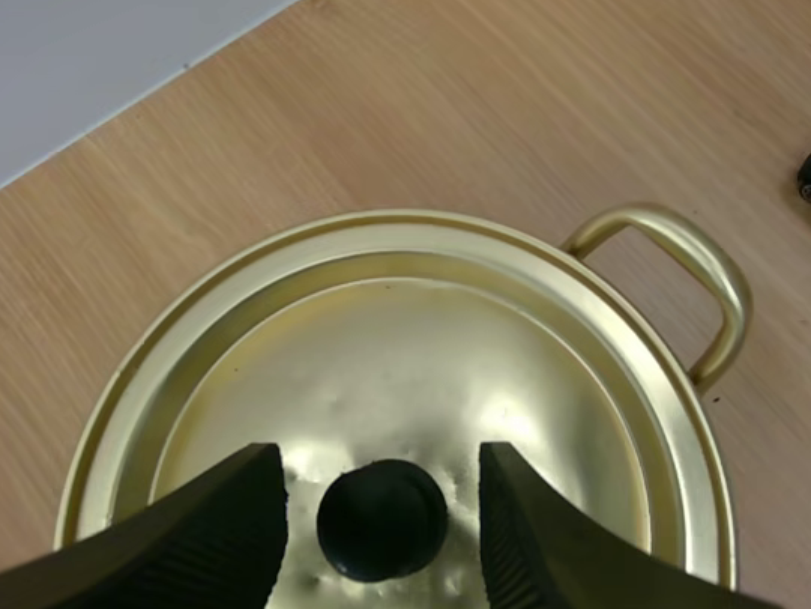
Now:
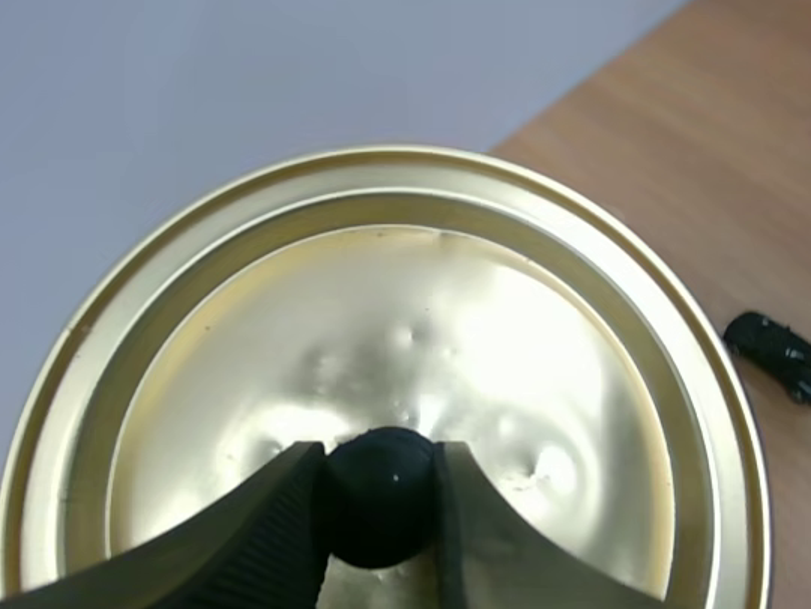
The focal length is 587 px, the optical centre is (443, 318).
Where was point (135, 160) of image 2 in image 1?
out of view
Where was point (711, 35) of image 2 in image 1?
out of view
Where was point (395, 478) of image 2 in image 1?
moved
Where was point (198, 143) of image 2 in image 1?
out of view
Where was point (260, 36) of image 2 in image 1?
out of view
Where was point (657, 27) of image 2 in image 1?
out of view
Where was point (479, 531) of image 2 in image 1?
on the gripper
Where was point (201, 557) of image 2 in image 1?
on the gripper
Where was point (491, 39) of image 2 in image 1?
out of view
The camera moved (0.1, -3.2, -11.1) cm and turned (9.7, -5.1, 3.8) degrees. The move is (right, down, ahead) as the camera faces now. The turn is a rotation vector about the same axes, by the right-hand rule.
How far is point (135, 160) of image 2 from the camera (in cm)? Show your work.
In image 1: out of view, so can't triangulate
Depth: about 28.2 cm
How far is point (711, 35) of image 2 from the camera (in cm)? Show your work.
In image 1: out of view, so can't triangulate
Depth: about 45.8 cm
